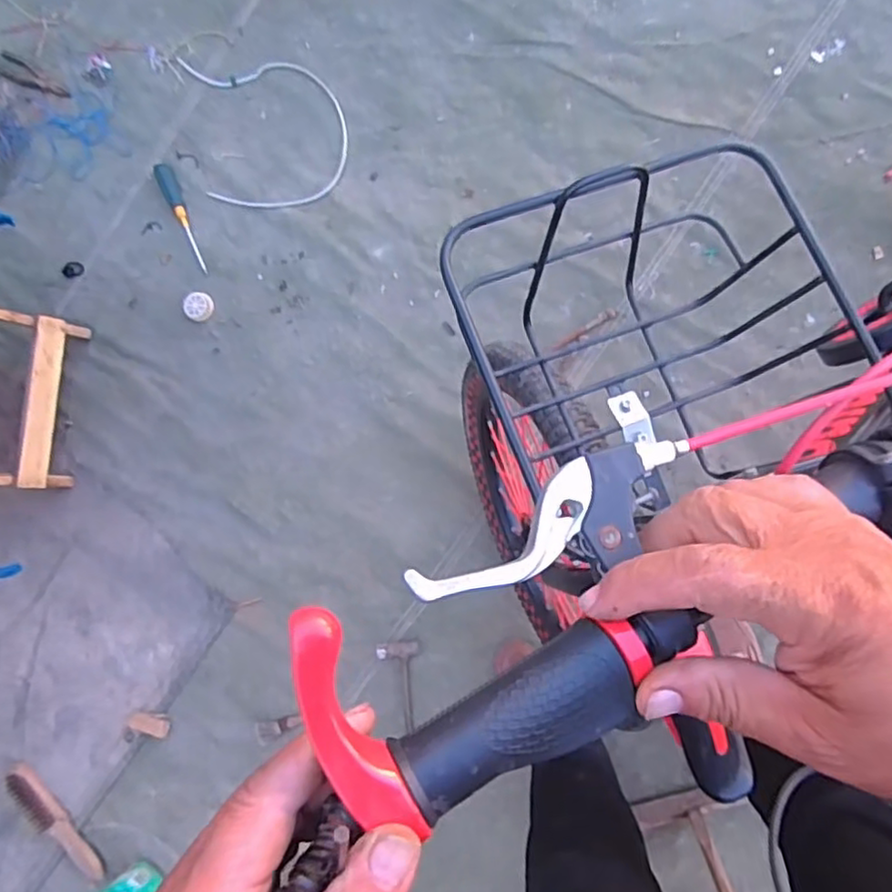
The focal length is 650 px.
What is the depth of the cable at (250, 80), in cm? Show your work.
Edge pixels: (175, 58), (333, 190)
Actual size ≈ 36.3 cm
Apparent size = √((333 - 175)² + (190 - 58)²) = 206 px
Distance = focal length · actual size / apparent size = 650 · 36.3 / 206 = 114.5 cm
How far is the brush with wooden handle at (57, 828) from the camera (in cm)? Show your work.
Edge pixels: (11, 767), (101, 882)
Actual size ≈ 26.3 cm
Apparent size = √((101 - 11)² + (882 - 767)²) = 146 px
Distance = focal length · actual size / apparent size = 650 · 26.3 / 146 = 117.1 cm
